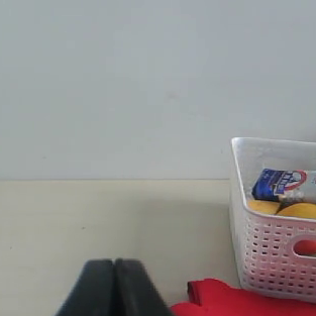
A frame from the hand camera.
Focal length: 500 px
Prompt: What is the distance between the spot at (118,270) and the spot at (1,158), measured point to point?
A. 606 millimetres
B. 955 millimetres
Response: A. 606 millimetres

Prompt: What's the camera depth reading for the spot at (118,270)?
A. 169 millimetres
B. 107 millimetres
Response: B. 107 millimetres

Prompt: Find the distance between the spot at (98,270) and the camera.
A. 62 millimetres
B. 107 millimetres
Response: B. 107 millimetres

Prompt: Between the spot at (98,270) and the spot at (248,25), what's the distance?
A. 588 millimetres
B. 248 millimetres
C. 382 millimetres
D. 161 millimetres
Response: A. 588 millimetres

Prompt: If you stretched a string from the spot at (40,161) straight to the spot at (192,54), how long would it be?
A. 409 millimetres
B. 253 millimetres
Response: B. 253 millimetres

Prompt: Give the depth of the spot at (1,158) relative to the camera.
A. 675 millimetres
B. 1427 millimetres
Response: A. 675 millimetres

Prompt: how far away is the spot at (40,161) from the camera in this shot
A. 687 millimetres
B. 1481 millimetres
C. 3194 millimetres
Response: A. 687 millimetres

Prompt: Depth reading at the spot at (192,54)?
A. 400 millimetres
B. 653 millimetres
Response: B. 653 millimetres

